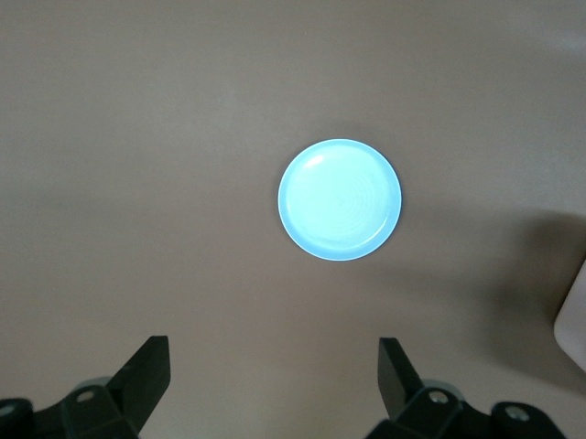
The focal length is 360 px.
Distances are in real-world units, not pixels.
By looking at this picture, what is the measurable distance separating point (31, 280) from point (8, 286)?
52 millimetres

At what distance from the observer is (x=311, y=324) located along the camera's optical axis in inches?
23.33

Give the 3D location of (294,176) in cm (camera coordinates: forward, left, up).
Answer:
(54.8, 0.2, 7.2)

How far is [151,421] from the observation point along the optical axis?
666 millimetres

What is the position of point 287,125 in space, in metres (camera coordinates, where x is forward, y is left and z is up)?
(0.550, 0.014, 0.152)

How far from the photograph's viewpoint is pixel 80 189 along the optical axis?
61.6 cm

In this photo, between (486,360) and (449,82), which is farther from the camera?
(486,360)

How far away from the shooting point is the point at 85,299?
0.65 metres

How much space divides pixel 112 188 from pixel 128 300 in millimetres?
201

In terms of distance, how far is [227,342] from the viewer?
24.38 inches

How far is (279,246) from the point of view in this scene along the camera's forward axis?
58.1 cm

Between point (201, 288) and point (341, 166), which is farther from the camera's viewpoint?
point (201, 288)

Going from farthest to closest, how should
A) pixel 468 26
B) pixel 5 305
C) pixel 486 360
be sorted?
pixel 5 305 → pixel 486 360 → pixel 468 26

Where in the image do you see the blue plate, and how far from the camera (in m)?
[339, 199], 0.548 m

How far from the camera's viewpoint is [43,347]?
675 mm

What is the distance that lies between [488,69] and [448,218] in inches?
8.58

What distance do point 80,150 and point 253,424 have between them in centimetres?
57.2

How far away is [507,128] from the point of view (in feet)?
1.67
